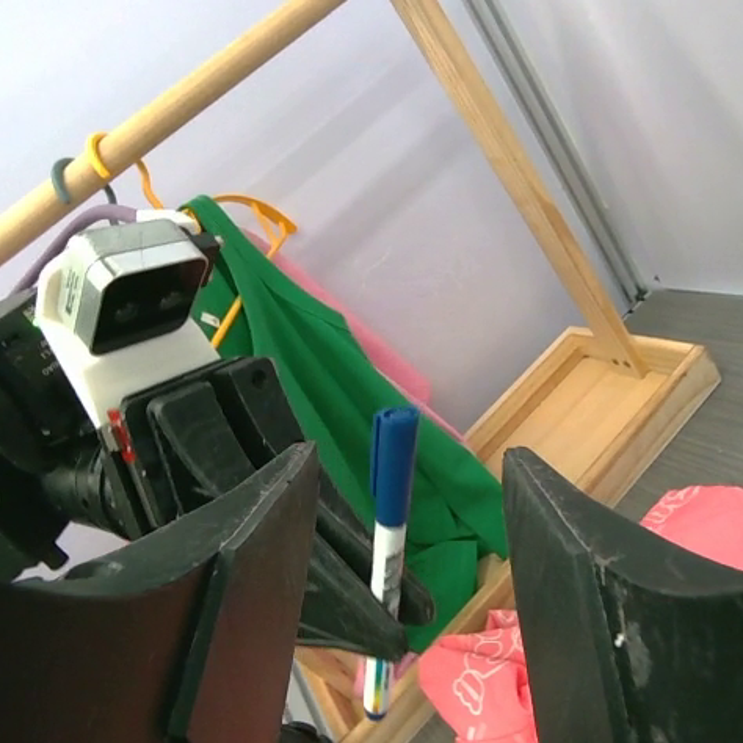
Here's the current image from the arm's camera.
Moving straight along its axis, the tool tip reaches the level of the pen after 0.021m.
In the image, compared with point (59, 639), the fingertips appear higher.
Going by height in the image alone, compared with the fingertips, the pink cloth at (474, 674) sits lower.
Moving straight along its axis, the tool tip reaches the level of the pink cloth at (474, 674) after 0.059m.
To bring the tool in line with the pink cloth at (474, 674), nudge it right.
